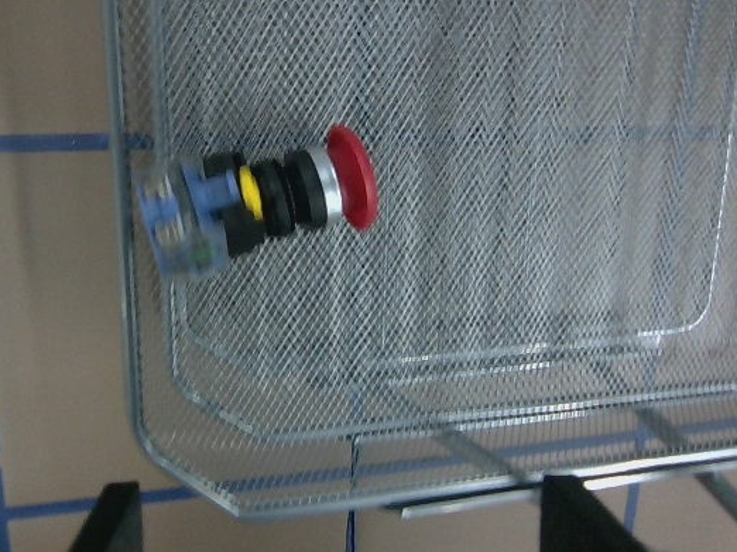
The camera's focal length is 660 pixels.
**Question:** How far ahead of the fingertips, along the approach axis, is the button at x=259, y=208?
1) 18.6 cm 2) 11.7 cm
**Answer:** 1

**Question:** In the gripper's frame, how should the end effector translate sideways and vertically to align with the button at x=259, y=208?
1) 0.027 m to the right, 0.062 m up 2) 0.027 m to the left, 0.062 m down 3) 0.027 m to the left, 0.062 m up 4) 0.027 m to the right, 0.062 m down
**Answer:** 3

